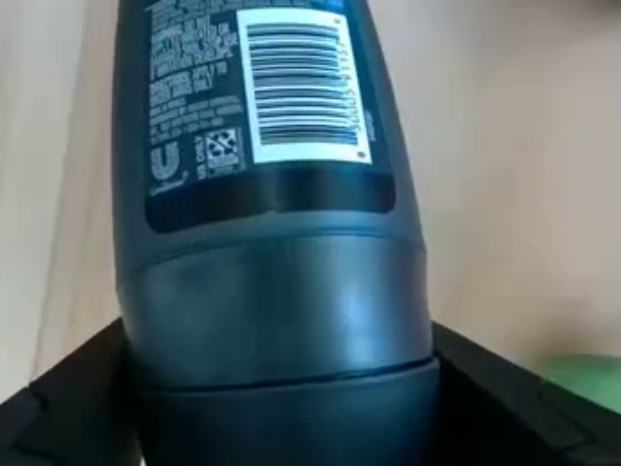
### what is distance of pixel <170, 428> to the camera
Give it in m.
From where the picture was taken, pixel <170, 428> is about 0.071 metres away.

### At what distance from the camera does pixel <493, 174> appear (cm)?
The z-distance from the camera to pixel <493, 174> is 16.7 centimetres.

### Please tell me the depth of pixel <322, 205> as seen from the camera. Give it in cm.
Pixel <322, 205> is at a depth of 7.1 centimetres.

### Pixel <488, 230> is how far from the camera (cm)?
The camera is separated from pixel <488, 230> by 16.7 centimetres.

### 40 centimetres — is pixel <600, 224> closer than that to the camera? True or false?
True

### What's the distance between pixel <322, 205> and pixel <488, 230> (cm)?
distance from pixel <322, 205> to pixel <488, 230> is roughly 10.7 centimetres

